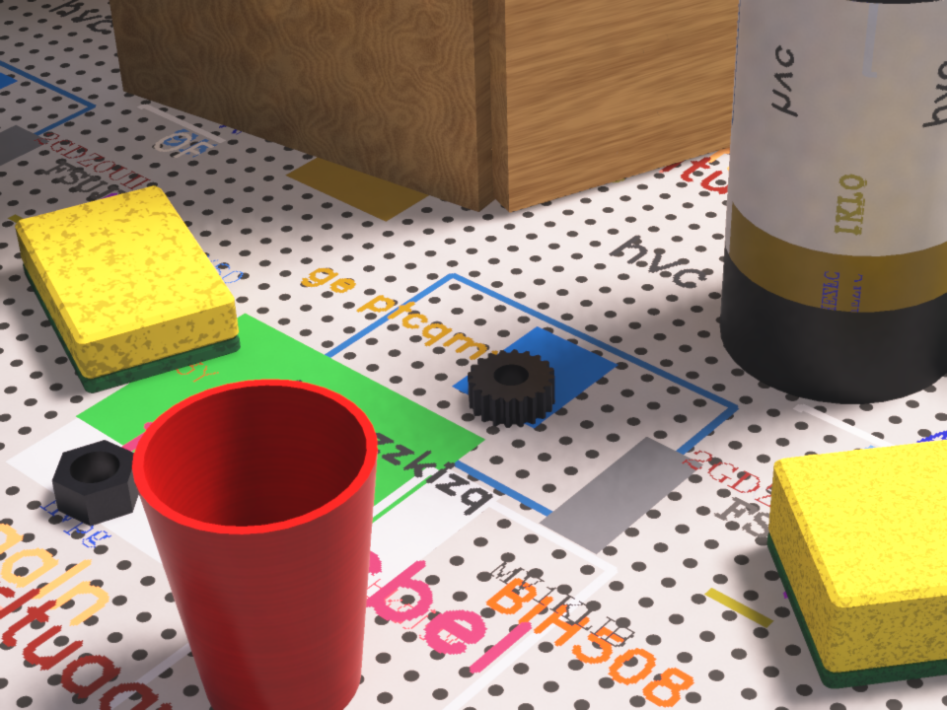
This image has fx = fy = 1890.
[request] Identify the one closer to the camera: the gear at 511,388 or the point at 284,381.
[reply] point at 284,381
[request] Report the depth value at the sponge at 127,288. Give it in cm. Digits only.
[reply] 70
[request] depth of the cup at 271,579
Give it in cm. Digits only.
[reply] 50
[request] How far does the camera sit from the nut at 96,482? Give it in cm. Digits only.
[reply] 62
